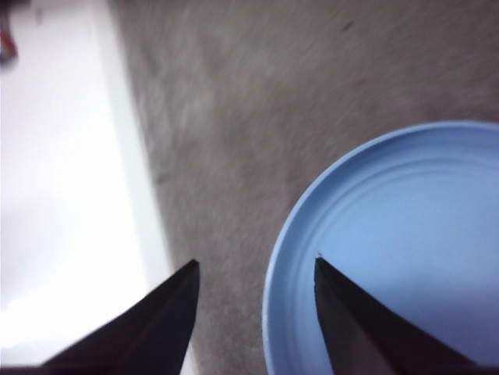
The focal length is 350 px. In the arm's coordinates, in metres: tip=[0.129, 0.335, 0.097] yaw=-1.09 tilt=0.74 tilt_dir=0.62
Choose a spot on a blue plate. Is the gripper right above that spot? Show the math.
Blue plate: pixel (402, 214)
Going straight down, the gripper lands at: (269, 285)
Offset right in the picture ≈ 0.072 m
Offset up in the picture ≈ 0.039 m
Picture right, in the arm's axes = (cos(yaw), sin(yaw)) = (cos(-1.09), sin(-1.09)) = (0.462, -0.887)
Picture up, in the arm's axes = (-sin(yaw), cos(yaw)) = (0.887, 0.462)
Move = offset right × picture right + offset up × picture up = 0.072 × (0.462, -0.887) + 0.039 × (0.887, 0.462) = (0.068, -0.046) m
New position = tip + move = (0.129, 0.335) + (0.068, -0.046) = (0.197, 0.289) m
Length of the move = √(0.068² + (-0.046)²) = 0.082 m
Lined up (within 0.02 m)? 0.082 ≥ 0.02, so no
